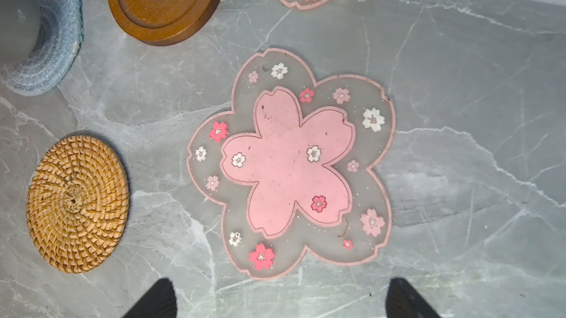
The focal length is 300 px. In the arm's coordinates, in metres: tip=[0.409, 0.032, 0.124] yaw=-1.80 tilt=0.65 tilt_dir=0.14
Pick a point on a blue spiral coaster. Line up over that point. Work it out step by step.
Blue spiral coaster: at (50, 51)
Where the gripper would land: (326, 229)
Gap right in the picture ≈ -0.253 m
Gap up in the picture ≈ 0.138 m
Picture right, in the arm's axes = (cos(yaw), sin(yaw)) = (cos(-1.80), sin(-1.80)) = (-0.227, -0.974)
Picture up, in the arm's axes = (-sin(yaw), cos(yaw)) = (0.974, -0.227)
Move = gap right · picture right + gap up · picture up = -0.253 · (-0.227, -0.974) + 0.138 · (0.974, -0.227) = (0.192, 0.215) m
Goal = tip + move = (0.409, 0.032) + (0.192, 0.215) = (0.601, 0.247) m
Distance to move = √(0.192² + 0.215²) = 0.288 m
Already lined up (within 0.02 m)? 0.288 ≥ 0.02, so no
